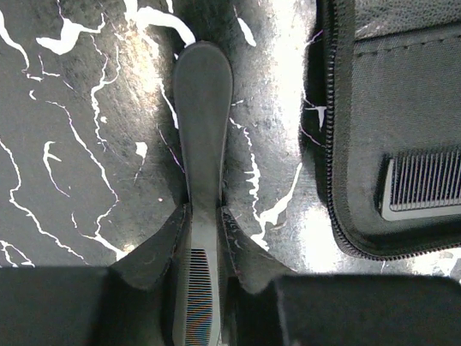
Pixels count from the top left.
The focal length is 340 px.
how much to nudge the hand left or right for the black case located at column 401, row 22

right: 62 mm

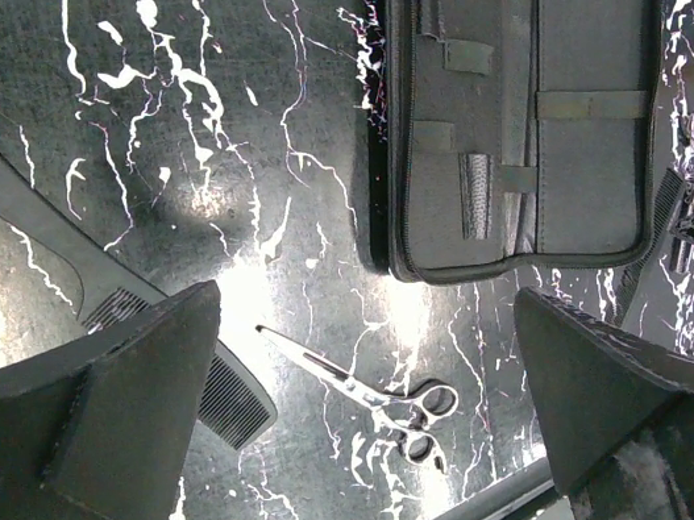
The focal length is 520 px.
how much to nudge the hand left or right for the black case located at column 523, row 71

right: 101 mm

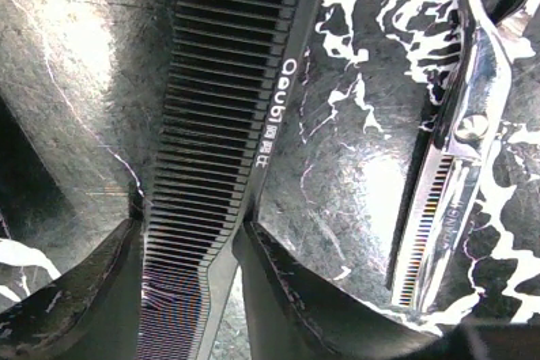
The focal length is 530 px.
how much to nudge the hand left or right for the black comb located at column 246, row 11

right: 13 mm

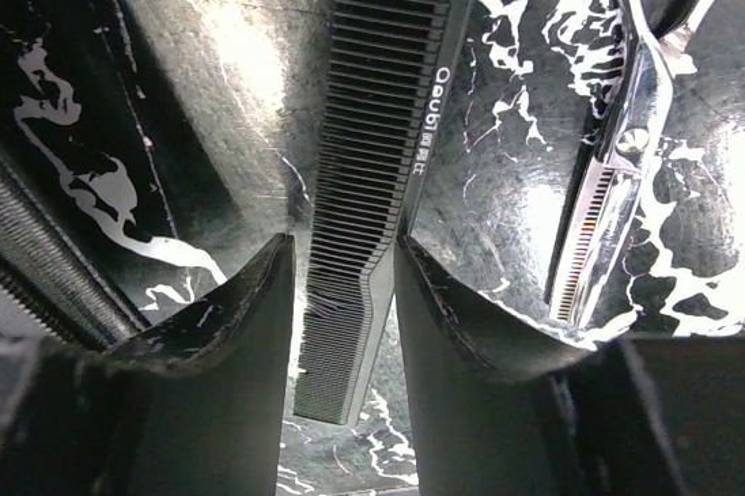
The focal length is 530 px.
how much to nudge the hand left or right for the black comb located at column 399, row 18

right: 13 mm

